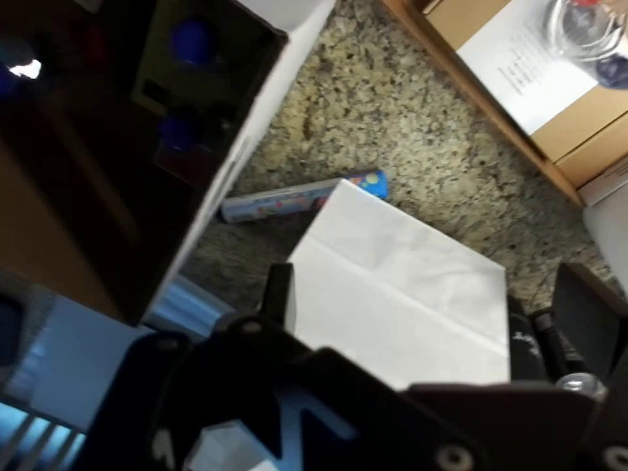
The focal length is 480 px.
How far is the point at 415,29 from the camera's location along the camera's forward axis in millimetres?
490

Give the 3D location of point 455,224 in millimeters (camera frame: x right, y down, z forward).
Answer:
(193, -15, 645)

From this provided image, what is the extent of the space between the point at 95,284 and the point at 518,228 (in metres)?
0.51

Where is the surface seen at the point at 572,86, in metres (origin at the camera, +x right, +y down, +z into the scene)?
(0.281, -0.162, 0.508)

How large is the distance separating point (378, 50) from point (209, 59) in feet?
0.84

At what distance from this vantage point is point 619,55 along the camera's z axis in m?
0.48

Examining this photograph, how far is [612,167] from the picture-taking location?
1.854 ft

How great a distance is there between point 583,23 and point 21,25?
0.62 m

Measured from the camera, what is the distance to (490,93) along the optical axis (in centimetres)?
53.8

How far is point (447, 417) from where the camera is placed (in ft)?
0.29

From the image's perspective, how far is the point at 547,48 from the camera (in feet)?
1.60

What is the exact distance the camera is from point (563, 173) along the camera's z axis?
0.58 metres

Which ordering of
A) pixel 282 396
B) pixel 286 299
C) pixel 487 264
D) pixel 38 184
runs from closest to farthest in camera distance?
1. pixel 282 396
2. pixel 286 299
3. pixel 38 184
4. pixel 487 264

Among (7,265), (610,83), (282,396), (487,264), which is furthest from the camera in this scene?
(487,264)

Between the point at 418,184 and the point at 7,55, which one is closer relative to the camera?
the point at 7,55

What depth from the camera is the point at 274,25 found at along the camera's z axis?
292mm

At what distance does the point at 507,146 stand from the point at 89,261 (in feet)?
1.58

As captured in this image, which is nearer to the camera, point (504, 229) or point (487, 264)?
point (487, 264)

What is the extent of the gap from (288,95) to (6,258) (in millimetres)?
338

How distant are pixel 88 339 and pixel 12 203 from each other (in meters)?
0.26

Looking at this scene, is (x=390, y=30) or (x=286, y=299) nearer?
(x=286, y=299)

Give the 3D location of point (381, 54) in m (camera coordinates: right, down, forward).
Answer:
(0.077, -0.204, 0.539)

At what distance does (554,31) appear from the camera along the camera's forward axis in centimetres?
47.8
